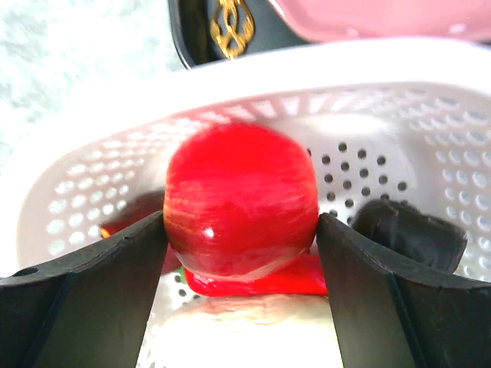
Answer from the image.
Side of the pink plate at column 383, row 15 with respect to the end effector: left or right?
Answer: right
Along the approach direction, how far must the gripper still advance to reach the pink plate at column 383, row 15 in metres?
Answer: 0.079 metres
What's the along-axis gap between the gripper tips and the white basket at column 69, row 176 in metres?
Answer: 0.012 metres
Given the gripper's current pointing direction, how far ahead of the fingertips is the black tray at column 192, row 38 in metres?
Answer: 0.084 metres
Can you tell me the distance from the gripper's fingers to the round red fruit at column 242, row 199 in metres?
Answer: 0.036 metres
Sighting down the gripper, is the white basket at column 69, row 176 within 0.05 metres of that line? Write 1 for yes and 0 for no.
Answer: 0
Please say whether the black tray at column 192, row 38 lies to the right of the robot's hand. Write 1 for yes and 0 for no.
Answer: 0
